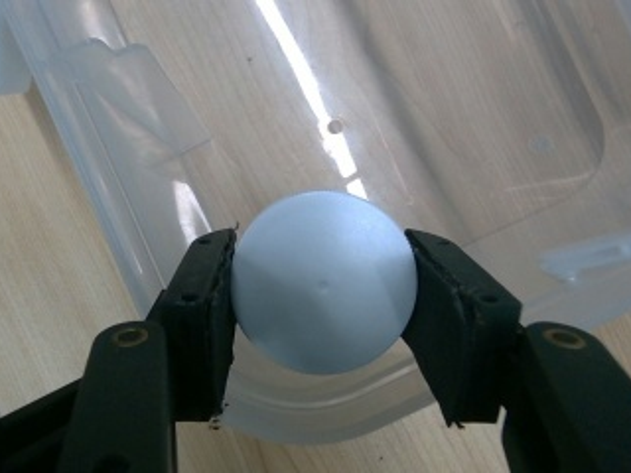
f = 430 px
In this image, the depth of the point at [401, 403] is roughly 80mm.
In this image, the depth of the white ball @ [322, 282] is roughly 86mm.
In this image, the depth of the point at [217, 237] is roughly 101mm.
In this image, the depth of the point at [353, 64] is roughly 193mm.
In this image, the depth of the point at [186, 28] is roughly 188mm.
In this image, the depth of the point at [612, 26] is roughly 202mm.
